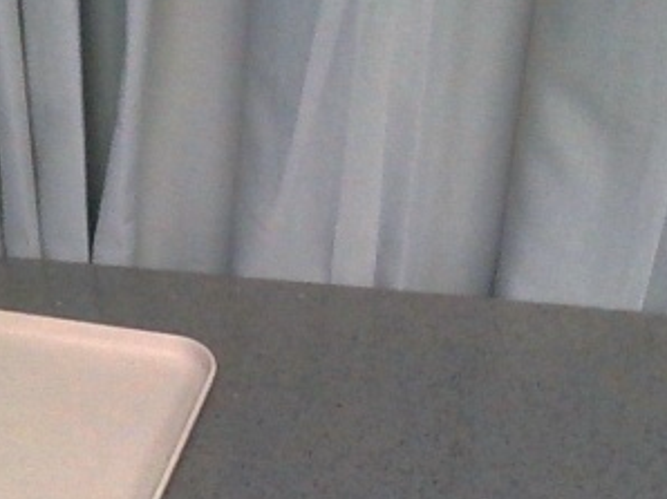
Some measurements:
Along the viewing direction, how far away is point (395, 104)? Approx. 0.601 m
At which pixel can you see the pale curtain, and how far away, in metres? (383, 27), 0.570 m
